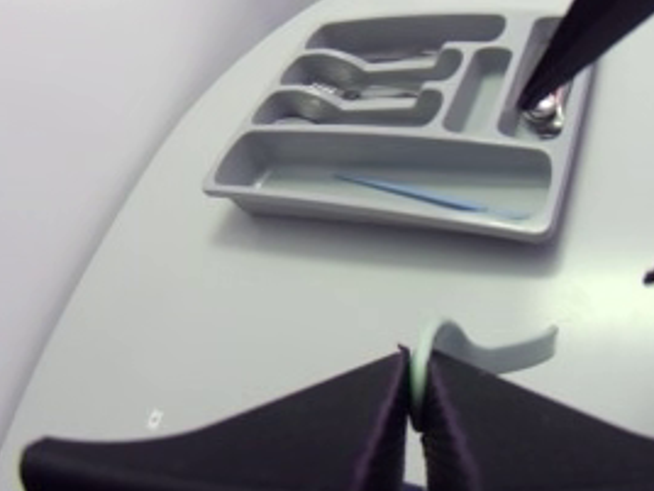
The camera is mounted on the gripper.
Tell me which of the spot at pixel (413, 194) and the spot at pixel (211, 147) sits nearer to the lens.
The spot at pixel (413, 194).

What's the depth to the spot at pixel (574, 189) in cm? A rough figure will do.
42cm.

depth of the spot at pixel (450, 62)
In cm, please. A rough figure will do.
55cm.

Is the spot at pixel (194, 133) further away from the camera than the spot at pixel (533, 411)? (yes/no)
Yes.

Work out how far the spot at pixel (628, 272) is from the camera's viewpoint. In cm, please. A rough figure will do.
36cm.

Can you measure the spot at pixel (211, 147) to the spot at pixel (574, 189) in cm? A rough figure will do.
48cm.

